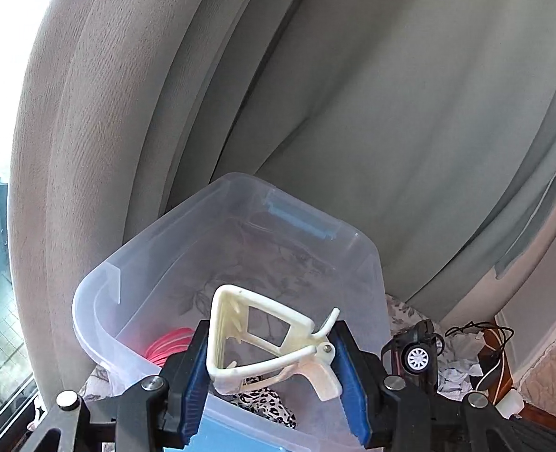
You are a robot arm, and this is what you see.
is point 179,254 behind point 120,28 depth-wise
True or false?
True.
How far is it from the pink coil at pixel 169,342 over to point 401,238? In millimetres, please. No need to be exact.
About 436 millimetres.
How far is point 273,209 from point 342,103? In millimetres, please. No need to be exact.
About 200 millimetres.
